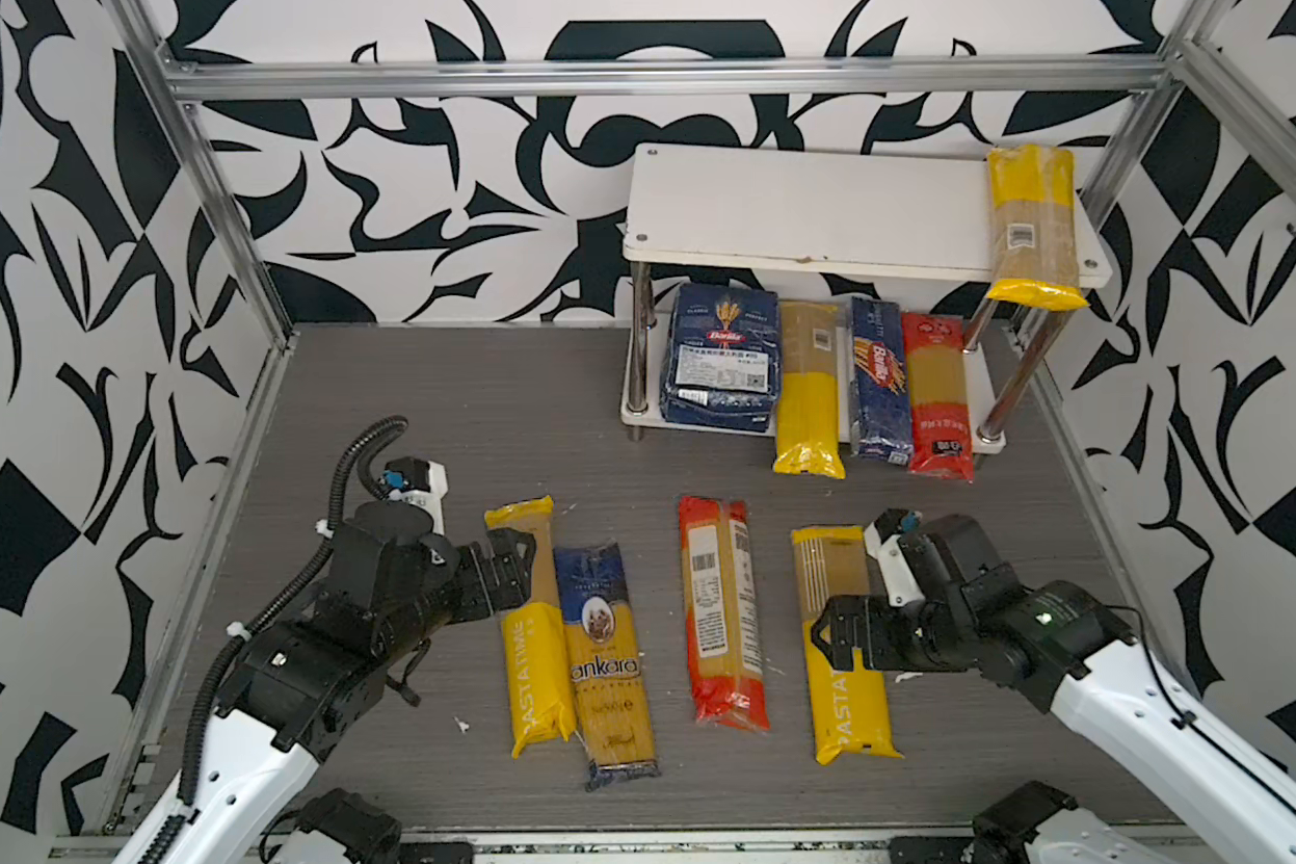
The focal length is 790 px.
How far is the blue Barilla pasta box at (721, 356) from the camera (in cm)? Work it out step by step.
Physical span ≈ 14.6 cm
Edge pixels: (664, 353), (778, 360)
Apparent span = sqrt((778 - 664)^2 + (360 - 353)^2) = 114 px
Depth = focal length * physical span / apparent span = 790 * 14.6 / 114 = 101.2 cm
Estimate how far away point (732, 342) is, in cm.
103.0
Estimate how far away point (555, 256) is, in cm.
117.3
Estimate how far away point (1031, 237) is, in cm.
78.2
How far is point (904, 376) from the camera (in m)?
1.048
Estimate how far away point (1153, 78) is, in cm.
95.1
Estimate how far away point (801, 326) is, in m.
1.115
